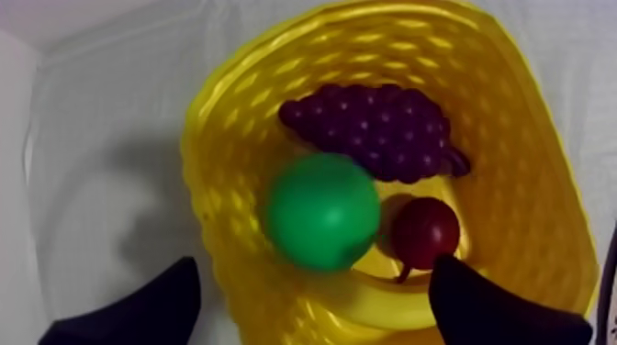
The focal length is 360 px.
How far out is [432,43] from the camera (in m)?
0.21

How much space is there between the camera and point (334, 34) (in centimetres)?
20.7

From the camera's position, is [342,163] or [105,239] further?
[105,239]

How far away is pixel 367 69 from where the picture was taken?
243 mm

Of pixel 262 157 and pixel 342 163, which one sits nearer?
pixel 342 163

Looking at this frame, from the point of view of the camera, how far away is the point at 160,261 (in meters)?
0.29

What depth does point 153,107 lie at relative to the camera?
1.007ft

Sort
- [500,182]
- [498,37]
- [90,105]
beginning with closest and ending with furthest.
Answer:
[498,37] < [500,182] < [90,105]

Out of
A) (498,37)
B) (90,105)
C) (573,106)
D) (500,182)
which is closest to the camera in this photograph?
(498,37)

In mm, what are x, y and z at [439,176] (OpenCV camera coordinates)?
(99, 1, 254)

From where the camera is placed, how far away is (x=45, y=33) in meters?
0.32

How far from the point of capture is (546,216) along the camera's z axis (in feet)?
0.59

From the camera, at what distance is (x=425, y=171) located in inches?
9.33

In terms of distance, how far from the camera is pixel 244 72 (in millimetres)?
195

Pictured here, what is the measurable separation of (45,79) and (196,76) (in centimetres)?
21.9

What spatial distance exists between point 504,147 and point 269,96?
0.527ft

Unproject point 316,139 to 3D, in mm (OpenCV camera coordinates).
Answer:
(6, -26, 246)

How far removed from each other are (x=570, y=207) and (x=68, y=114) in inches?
17.71

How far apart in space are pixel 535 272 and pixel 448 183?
9.7cm

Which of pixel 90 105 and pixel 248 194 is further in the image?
pixel 90 105

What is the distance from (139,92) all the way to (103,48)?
84 millimetres

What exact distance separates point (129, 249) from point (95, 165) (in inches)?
3.64

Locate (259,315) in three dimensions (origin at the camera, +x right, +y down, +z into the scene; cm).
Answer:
(-2.5, 7.3, 17.4)
